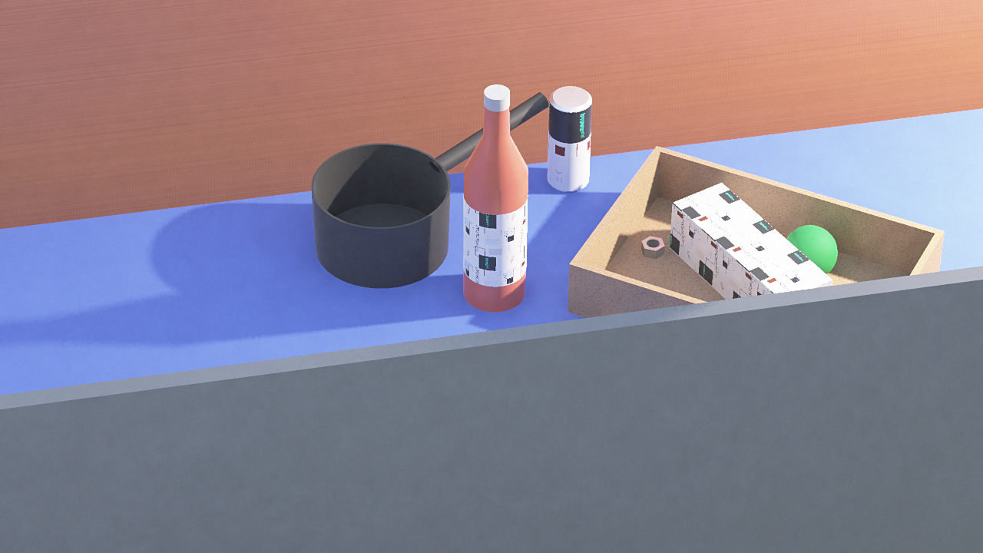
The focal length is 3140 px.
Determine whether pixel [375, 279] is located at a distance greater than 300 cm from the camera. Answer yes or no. Yes
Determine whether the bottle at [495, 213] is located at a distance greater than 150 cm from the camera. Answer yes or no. Yes
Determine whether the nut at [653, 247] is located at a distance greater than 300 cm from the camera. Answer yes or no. Yes
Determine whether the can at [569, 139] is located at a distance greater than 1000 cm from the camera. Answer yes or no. No
